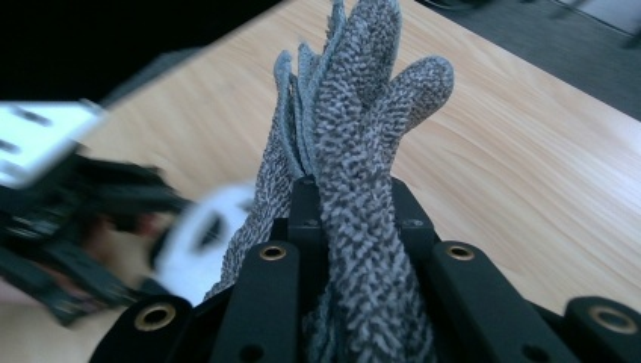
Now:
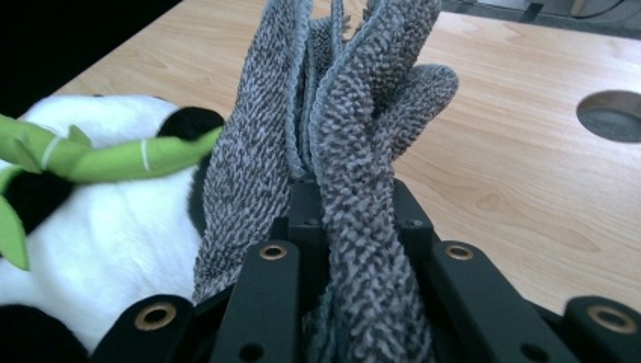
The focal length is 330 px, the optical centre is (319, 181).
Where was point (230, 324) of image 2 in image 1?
on the gripper
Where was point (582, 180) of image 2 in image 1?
out of view
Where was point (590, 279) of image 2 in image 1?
out of view
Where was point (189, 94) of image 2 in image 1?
hidden
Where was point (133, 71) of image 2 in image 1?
[253, 77]
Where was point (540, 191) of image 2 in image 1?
out of view
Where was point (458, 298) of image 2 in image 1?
on the gripper
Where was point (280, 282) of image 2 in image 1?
on the gripper
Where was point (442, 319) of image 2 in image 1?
on the gripper
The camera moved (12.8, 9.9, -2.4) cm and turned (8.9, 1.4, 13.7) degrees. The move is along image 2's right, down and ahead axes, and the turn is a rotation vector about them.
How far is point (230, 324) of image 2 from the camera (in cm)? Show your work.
Match in image 1: it moves with the camera, so can't triangulate
Depth ≈ 5.2 cm
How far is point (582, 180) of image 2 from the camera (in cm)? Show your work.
Match in image 1: out of view, so can't triangulate
Depth ≈ 20.1 cm
